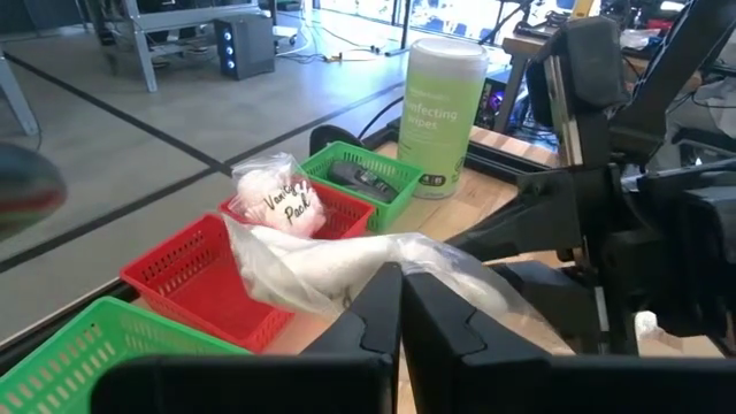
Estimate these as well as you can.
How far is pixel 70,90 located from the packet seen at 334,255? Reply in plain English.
That's roughly 3.869 m.
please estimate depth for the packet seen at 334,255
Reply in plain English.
Its depth is about 0.128 m.
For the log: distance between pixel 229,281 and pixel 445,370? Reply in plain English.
About 0.391 m apart.
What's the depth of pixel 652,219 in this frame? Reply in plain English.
About 0.138 m from the camera.
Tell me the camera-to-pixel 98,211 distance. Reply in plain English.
Approximately 1.792 m.
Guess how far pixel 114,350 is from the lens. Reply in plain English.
Close to 0.325 m.
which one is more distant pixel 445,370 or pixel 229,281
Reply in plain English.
I think pixel 229,281.
